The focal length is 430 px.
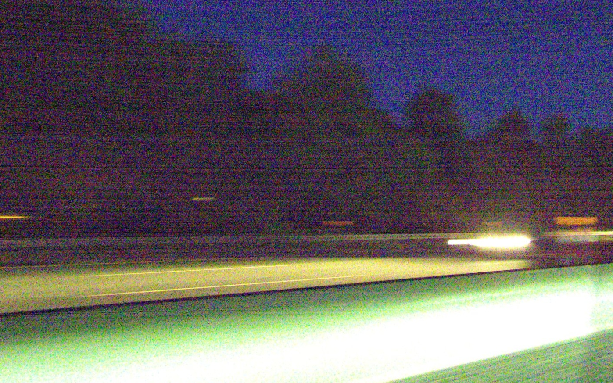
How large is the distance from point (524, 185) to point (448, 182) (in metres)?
9.37

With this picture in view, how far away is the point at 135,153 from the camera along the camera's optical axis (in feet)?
83.1

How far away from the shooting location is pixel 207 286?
9180mm

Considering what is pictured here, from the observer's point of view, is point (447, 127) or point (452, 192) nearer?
point (452, 192)

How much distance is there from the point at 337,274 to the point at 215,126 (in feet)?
61.0

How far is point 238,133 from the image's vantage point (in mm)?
28360

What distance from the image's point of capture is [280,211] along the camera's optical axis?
27047 millimetres

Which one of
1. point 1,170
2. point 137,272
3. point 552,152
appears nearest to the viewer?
point 137,272

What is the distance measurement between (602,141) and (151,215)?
66.0 meters

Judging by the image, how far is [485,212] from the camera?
122 feet

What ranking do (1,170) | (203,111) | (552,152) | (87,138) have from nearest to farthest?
(1,170), (87,138), (203,111), (552,152)

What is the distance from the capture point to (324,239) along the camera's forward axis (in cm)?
2377

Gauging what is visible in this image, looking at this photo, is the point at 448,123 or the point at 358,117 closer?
the point at 358,117

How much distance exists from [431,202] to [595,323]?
2616cm

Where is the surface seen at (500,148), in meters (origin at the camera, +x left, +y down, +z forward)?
(-25.21, -5.27, 56.29)

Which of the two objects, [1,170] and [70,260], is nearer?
[70,260]

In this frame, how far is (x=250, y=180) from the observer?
27040mm

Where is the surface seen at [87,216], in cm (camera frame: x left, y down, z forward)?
(1009, 111, 1999)

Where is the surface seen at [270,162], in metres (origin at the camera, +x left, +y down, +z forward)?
(2.23, -1.72, 26.44)

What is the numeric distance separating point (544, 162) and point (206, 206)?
45.6 m

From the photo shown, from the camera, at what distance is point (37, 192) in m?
20.4

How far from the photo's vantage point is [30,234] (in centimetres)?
1937

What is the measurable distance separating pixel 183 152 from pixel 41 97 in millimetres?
7487
